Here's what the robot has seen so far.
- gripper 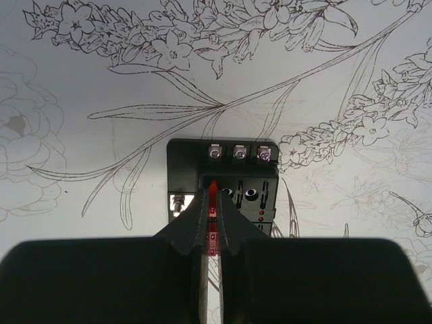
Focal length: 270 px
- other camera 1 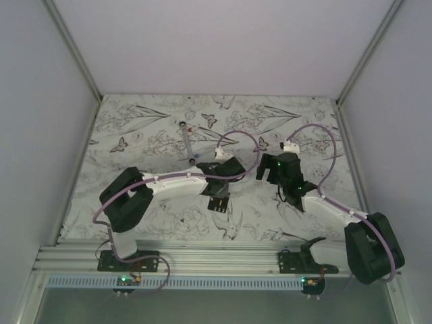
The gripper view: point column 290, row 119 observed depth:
16cm
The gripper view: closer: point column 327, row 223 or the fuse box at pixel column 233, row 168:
The fuse box at pixel column 233, row 168
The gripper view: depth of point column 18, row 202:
18cm
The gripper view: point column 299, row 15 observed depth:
14cm
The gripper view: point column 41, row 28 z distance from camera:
14cm
